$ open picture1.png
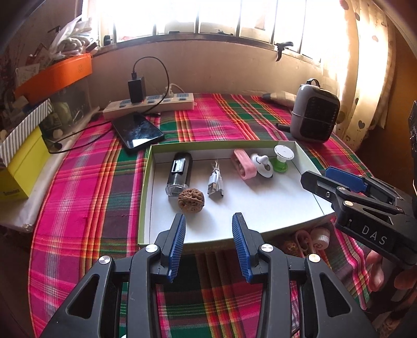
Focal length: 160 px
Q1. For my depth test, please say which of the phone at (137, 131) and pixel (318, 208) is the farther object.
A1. the phone at (137, 131)

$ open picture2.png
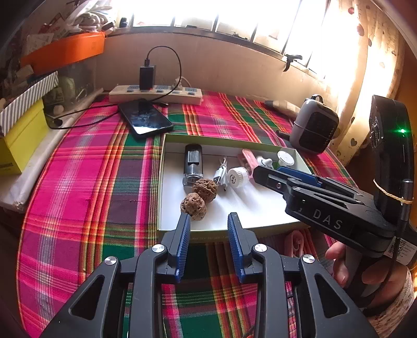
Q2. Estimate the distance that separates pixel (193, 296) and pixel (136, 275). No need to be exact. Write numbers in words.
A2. ten centimetres

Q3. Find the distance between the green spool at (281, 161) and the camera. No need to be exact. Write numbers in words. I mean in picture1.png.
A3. twenty-four centimetres

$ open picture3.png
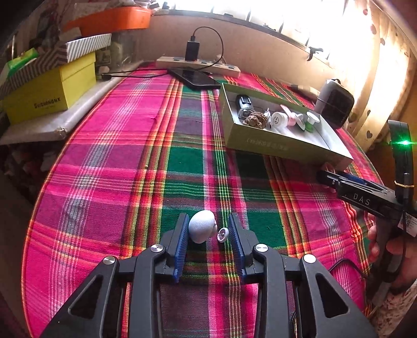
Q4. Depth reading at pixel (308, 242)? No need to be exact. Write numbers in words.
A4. thirteen centimetres

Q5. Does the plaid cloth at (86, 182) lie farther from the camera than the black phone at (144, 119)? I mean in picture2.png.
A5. no

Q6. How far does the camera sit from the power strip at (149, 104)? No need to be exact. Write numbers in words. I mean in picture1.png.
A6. thirty-six centimetres

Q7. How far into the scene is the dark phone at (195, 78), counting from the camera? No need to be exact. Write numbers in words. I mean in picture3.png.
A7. thirty-two centimetres

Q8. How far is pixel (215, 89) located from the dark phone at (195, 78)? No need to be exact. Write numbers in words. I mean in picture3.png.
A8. six centimetres

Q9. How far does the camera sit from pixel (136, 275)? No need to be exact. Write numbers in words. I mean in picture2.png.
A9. six centimetres

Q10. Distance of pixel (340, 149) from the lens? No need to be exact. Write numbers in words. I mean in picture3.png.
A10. twenty-three centimetres

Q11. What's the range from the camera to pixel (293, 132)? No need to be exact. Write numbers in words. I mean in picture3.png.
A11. twenty-six centimetres

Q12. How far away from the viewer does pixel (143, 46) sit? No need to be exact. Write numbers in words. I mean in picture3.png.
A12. forty-two centimetres

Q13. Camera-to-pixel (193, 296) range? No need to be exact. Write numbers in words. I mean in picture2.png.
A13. twelve centimetres

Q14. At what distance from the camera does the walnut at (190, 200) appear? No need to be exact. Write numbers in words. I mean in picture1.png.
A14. seventeen centimetres

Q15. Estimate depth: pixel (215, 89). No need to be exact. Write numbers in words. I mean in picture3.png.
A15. thirty-one centimetres

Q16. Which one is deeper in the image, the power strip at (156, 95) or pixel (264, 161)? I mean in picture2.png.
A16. the power strip at (156, 95)

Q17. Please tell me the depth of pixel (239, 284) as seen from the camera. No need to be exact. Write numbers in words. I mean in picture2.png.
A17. fourteen centimetres

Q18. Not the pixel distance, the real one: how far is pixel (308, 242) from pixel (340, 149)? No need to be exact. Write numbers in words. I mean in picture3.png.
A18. twenty-two centimetres

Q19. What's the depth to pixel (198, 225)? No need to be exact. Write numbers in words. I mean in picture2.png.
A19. eighteen centimetres

